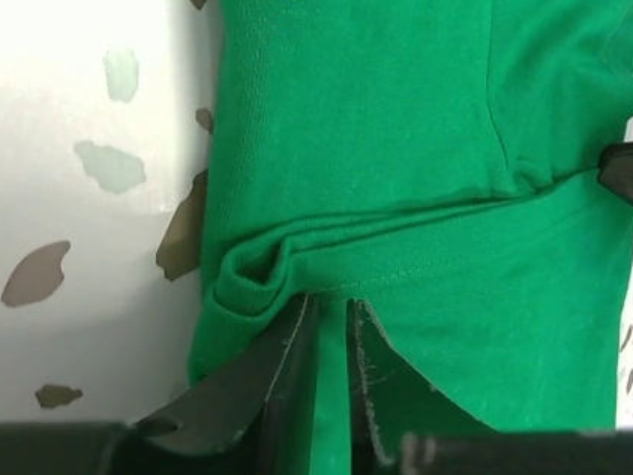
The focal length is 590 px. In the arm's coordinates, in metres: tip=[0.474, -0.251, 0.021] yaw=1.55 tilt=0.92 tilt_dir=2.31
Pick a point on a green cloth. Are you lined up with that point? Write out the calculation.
Green cloth: at (434, 5)
Where the gripper would land if lowered straight down: (321, 304)
Gap right in the image ~ 0.036 m
Gap up in the image ~ 0.075 m
Image right, in the arm's axes = (cos(yaw), sin(yaw)) = (cos(1.55), sin(1.55)) = (0.021, 1.000)
Image up, in the arm's axes = (-sin(yaw), cos(yaw)) = (-1.000, 0.021)
Move = gap right * image right + gap up * image up = 0.036 * (0.021, 1.000) + 0.075 * (-1.000, 0.021) = (-0.074, 0.038) m
Goal = tip + move = (0.474, -0.251) + (-0.074, 0.038) = (0.400, -0.213) m
Distance to move = sqrt((-0.074)**2 + 0.038**2) = 0.083 m
Lined up (within 0.02 m)? 0.083 >= 0.02, so no
